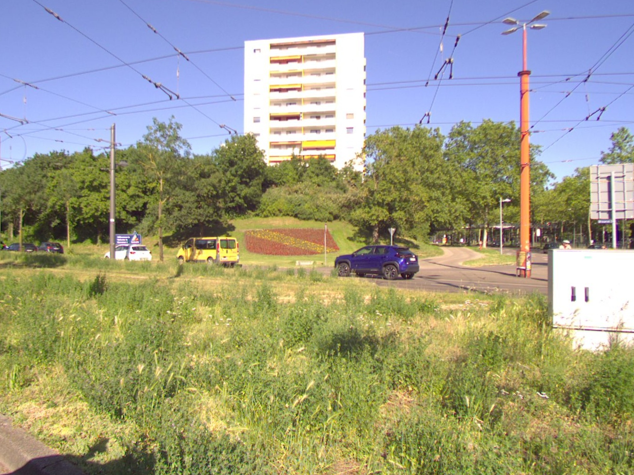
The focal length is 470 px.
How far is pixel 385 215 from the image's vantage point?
146 feet

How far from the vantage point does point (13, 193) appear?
35.8 meters

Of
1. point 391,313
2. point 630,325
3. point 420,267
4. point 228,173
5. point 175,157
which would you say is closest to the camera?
point 630,325

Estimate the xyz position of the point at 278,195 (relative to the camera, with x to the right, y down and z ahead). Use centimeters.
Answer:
(-469, -492, 5614)

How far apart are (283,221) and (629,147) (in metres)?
40.2

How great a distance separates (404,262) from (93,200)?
134 ft

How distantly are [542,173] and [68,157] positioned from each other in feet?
225

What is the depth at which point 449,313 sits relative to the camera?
987 centimetres

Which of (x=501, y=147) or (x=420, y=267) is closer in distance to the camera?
(x=420, y=267)

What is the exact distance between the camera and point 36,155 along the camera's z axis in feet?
197

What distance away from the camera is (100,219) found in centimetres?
5358

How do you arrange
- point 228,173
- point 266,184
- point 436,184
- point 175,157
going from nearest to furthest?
point 175,157 < point 228,173 < point 266,184 < point 436,184

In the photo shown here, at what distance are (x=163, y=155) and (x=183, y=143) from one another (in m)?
1.24

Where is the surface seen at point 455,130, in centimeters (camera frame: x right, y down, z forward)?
(2140, -1627, 7614)

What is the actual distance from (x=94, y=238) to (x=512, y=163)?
5852 centimetres

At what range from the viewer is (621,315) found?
679 centimetres

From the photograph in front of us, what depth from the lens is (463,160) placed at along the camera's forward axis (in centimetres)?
7368

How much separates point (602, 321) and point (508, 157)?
6983 centimetres

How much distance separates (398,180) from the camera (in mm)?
44818

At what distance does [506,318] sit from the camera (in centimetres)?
792

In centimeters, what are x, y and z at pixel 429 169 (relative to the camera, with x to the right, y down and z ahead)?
(1692, -1009, 7402)

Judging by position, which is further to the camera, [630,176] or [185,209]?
[185,209]

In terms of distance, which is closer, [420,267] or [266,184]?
[420,267]
